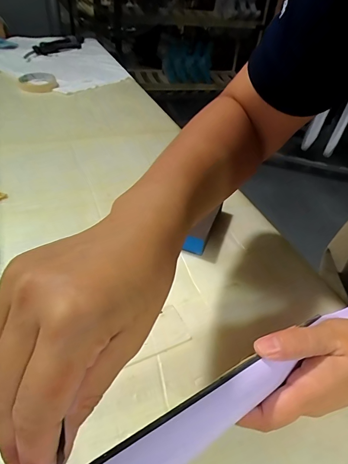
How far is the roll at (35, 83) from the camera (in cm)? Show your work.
Edges: (19, 83), (57, 83)
Physical span ≈ 8.7 cm
Apparent span = 57 - 19 = 38 px
Focal length ≈ 320 px
Distance = focal length * physical span / apparent span = 320 * 8.7 / 38 = 73.3 cm
